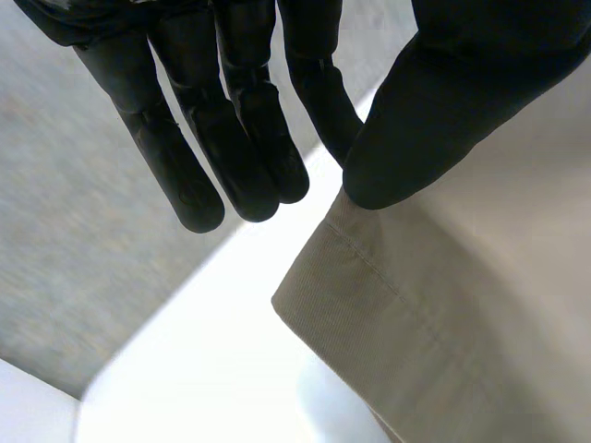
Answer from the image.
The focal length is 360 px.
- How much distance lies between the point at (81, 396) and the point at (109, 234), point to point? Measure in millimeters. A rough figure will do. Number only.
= 295
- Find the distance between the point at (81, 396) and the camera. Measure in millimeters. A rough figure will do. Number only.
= 644
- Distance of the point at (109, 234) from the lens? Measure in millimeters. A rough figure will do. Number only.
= 639
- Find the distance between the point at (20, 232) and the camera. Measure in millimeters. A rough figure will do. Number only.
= 582
